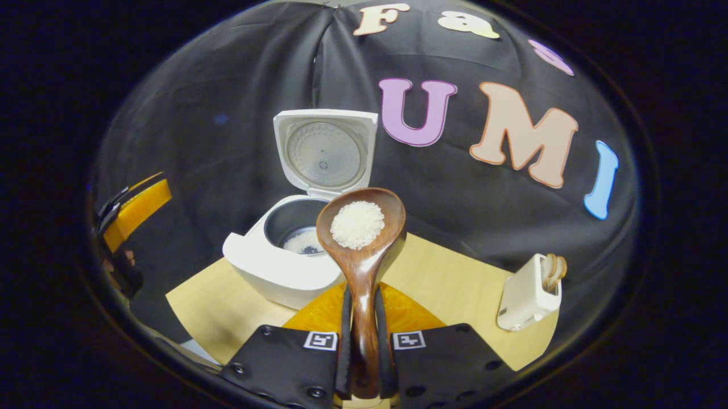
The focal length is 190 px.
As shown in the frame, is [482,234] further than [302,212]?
Yes

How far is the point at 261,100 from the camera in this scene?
483 millimetres

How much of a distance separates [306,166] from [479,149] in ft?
1.66

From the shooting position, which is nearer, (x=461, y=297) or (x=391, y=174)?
(x=461, y=297)

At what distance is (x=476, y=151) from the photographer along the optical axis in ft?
1.52

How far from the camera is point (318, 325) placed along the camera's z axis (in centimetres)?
7.7

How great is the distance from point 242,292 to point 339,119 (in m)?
0.52

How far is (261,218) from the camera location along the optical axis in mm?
410

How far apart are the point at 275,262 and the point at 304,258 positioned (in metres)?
0.05

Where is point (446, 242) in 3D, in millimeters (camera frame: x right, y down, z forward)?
(345, 159, 703)

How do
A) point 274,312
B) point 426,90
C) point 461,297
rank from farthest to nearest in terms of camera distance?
point 426,90 > point 461,297 > point 274,312

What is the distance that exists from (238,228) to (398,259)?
2.161 ft

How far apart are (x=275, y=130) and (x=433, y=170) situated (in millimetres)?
514

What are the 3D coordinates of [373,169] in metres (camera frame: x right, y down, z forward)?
(0.037, -0.192, 0.768)

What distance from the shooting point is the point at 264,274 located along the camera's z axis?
0.748 feet

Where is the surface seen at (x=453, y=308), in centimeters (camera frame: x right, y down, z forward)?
(22.7, 29.0, 36.2)

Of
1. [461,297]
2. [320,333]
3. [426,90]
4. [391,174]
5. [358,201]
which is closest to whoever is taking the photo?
[320,333]

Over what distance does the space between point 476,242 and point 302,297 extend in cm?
64.1

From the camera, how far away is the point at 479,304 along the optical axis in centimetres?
36.2

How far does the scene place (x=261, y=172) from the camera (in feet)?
2.16

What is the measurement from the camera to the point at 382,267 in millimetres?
122

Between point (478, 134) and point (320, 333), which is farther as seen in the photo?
point (478, 134)

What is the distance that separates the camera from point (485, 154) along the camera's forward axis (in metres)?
0.45
